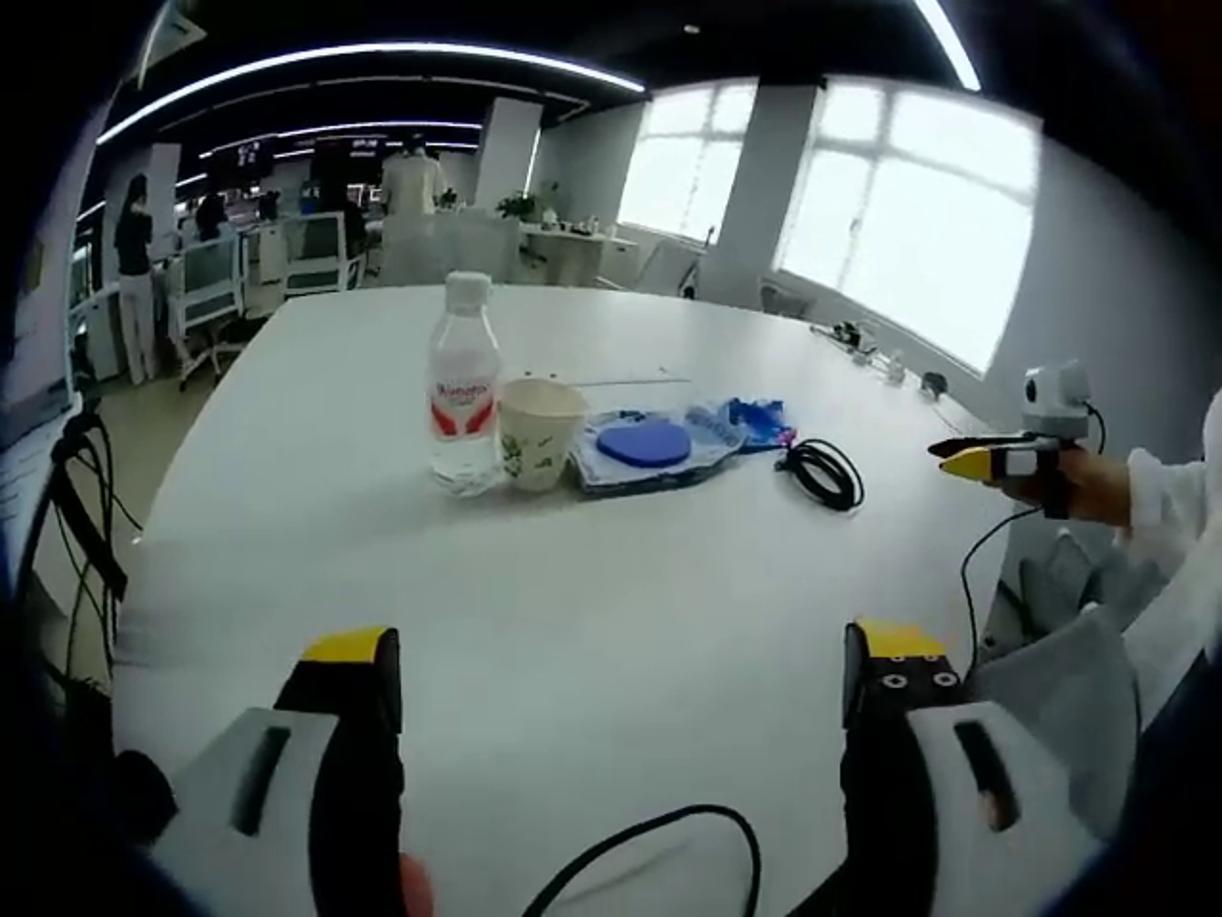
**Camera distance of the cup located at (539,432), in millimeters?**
301 mm

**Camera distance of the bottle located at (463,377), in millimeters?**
253 mm

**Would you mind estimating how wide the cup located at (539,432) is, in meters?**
0.062 m

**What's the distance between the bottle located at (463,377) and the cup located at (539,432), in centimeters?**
7.4 cm

